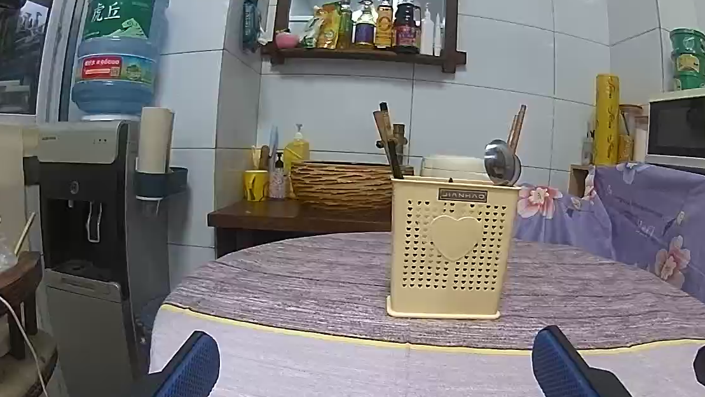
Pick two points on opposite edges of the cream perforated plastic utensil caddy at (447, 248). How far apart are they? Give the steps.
Physical span: about 12.9 cm
Endpoints: (392, 246), (508, 252)
Span in pixels = sqrt((508 - 392)^2 + (252 - 246)^2) = 116 px
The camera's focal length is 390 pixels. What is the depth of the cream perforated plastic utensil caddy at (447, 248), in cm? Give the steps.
Depth = focal length * physical span / span in pixels = 390 * 12.9 / 116 = 43.4 cm
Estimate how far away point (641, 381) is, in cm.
26.9
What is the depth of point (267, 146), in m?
1.386
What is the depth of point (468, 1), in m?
1.349
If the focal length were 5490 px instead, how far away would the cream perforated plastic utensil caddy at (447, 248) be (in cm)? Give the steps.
Depth = focal length * physical span / span in pixels = 5490 * 12.9 / 116 = 610.5 cm
